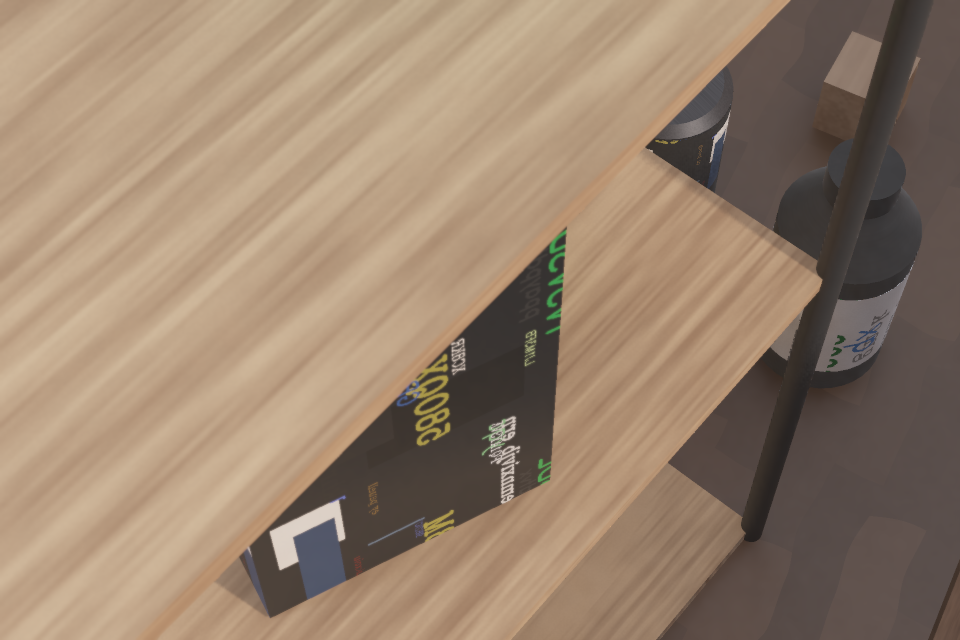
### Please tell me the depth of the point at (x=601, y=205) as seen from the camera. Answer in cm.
About 57.3 centimetres.

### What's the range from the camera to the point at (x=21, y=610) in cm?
About 29.3 centimetres.

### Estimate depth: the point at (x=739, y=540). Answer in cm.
About 72.5 centimetres.

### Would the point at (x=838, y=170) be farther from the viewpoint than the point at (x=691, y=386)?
Yes.

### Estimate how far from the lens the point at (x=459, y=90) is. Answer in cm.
About 35.0 centimetres.

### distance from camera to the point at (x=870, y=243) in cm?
About 68.8 centimetres.

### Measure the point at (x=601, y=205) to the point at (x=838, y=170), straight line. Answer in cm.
About 14.5 centimetres.

